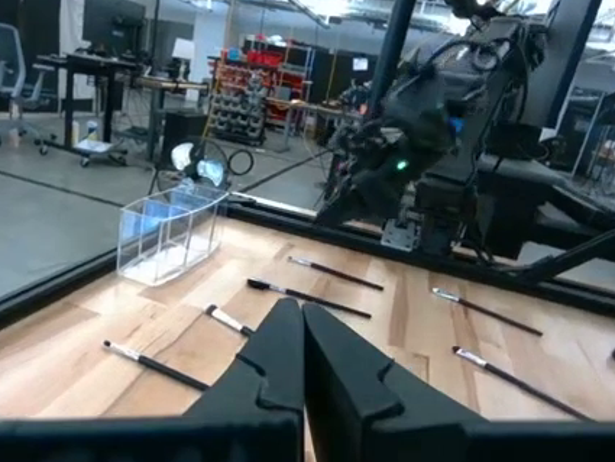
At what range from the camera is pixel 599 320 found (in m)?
0.511

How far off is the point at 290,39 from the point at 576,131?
2217mm

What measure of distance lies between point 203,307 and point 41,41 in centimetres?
421.6

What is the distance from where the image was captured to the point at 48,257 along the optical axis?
73.32 inches

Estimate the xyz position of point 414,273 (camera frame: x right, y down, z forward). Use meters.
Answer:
(0.115, 0.046, 0.525)

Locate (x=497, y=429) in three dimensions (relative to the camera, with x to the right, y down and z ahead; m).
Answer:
(0.015, 0.015, 0.037)

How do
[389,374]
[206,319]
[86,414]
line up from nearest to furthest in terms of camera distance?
[389,374]
[86,414]
[206,319]

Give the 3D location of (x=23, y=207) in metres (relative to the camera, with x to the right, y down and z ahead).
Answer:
(-1.416, -0.116, 2.206)

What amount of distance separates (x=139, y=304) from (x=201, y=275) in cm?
7.2

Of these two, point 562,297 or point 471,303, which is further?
point 562,297

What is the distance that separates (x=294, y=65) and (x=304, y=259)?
11.387 ft

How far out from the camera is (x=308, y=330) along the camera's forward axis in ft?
0.291

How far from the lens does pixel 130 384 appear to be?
0.289 meters

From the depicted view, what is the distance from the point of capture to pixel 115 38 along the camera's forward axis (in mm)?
3346

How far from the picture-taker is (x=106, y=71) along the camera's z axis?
10.574ft

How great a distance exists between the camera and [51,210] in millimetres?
2234

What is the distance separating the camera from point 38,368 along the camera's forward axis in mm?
285

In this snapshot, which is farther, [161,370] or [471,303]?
[471,303]

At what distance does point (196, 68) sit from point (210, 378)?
3.902m

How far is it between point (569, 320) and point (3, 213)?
2.360m

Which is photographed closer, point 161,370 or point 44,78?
point 161,370

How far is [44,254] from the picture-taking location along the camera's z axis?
6.163ft

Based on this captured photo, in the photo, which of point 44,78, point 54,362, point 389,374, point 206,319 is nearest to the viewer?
point 389,374
